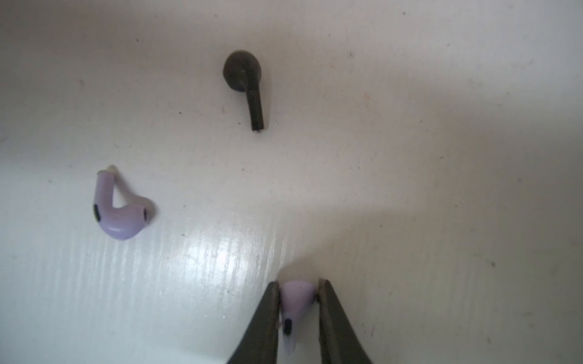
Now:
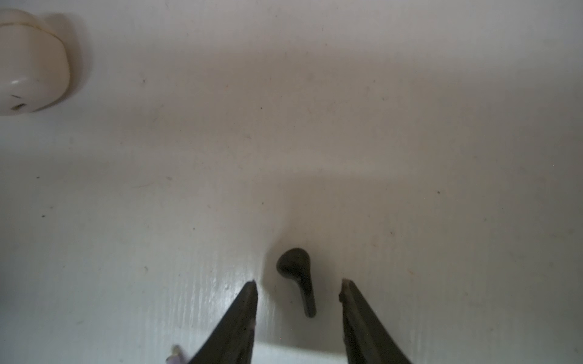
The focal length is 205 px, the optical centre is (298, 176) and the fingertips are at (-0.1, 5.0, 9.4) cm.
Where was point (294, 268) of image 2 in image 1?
[243, 73]
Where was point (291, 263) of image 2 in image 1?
[241, 67]
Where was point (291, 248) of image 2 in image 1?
[239, 49]
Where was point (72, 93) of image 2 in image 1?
out of view
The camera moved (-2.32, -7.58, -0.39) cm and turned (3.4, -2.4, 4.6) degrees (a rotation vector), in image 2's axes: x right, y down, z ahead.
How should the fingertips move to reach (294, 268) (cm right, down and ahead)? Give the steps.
Match in image 1: (243, 73)
Lens distortion: small
Corrected for the turn = (243, 73) rotated by (-3.4, 2.4, -4.6) degrees = (246, 93)
Parallax in y = 93 − 268 = -175 px
Pixels from centre = 93 − 176 = -83 px
Depth = (focal length × move down − pixels from centre × move ahead) / parallax = (205 × (-7.58) − (-83) × (-0.39)) / (-175) = (-1553.9 − 32.37) / (-175) = -1586.27 / (-175) = 9.1 cm
Right of the camera ≈ -0.2 cm
Down from the camera ≈ 3.8 cm
Offset = (right, down, depth) − fingertips = (-0.2, 3.8, 9.1) − (-0.1, 5.0, 9.4) = (-0.1, -1.2, -0.3) cm
Between the fingers? maybe
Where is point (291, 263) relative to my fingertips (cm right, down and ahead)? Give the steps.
Match in image 1: (241, 67)
Lens distortion: small
Corrected for the turn = (241, 67) rotated by (-3.4, 2.4, -4.6) degrees = (244, 88)
Parallax in y = 88 − 263 = -175 px
Pixels from centre = 88 − 176 = -88 px
Depth = (focal length × move down − pixels from centre × move ahead) / parallax = (205 × (-7.58) − (-88) × (-0.39)) / (-175) = (-1553.9 − 34.32) / (-175) = -1588.22 / (-175) = 9.1 cm
Right of the camera ≈ -0.3 cm
Down from the camera ≈ 3.6 cm
Offset = (right, down, depth) − fingertips = (-0.3, 3.6, 9.1) − (-0.1, 5.0, 9.4) = (-0.2, -1.4, -0.3) cm
Between the fingers? maybe
